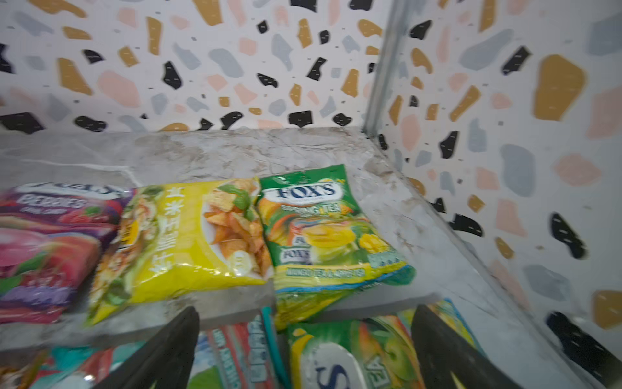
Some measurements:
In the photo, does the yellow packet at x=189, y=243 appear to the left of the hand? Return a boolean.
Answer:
true
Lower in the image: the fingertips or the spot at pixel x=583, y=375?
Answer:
the spot at pixel x=583, y=375
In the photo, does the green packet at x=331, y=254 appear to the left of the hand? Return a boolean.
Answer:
false
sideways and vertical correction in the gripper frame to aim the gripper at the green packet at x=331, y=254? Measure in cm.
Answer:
right: 2.4 cm / down: 4.3 cm
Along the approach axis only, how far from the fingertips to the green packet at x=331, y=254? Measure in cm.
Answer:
8.5 cm
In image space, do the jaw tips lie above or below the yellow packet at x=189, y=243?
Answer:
below
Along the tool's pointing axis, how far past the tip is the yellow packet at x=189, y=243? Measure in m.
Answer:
0.085 m
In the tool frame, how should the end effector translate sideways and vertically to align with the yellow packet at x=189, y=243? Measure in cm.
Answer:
left: 9.7 cm / down: 3.0 cm
